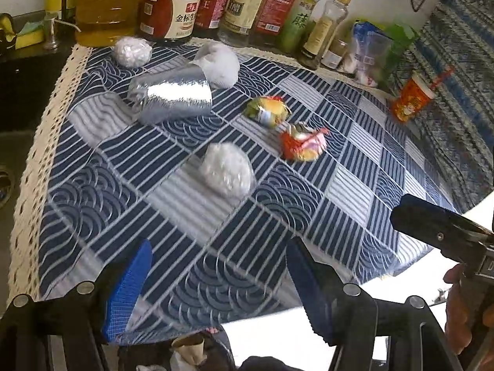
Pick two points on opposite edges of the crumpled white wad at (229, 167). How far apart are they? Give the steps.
Physical size ≈ 4.7 cm
Edge pixels: (214, 190), (242, 150)
Size in the image = √((242 − 214)² + (190 − 150)²) = 49 px
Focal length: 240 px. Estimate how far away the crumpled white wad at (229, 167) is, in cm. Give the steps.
Depth = focal length × physical size ÷ size in the image = 240 × 4.7 ÷ 49 = 23.0 cm
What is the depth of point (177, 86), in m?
0.24
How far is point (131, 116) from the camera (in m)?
0.27
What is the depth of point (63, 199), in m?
0.19
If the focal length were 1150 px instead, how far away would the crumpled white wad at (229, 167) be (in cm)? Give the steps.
Depth = focal length × physical size ÷ size in the image = 1150 × 4.7 ÷ 49 = 110.3 cm
